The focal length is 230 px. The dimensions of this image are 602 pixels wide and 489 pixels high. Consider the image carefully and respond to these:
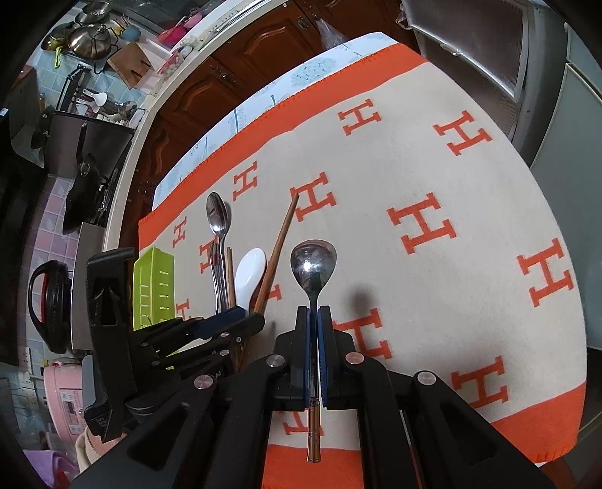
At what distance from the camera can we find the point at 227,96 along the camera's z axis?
0.744 m

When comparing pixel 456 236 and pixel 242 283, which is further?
pixel 242 283

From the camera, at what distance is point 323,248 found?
12.3 centimetres

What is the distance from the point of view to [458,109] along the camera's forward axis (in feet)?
0.547

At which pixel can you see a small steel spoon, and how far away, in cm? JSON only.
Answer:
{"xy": [312, 263], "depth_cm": 11.8}

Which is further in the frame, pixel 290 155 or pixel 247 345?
pixel 290 155

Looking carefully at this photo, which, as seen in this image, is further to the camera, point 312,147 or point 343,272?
point 312,147

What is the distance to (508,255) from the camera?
13.5cm

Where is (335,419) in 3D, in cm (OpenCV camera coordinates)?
(2.2, 14.9, 17.6)

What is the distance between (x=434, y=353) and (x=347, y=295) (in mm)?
91

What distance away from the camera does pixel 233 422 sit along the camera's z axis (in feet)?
0.152

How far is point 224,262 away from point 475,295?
279 millimetres

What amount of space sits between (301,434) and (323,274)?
0.611 feet

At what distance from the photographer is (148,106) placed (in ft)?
2.424

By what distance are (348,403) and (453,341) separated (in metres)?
0.132

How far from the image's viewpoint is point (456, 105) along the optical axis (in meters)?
0.168

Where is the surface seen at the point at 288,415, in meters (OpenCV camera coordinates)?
(-0.025, 0.163, 0.199)

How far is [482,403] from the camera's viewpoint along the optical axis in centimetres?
11.9
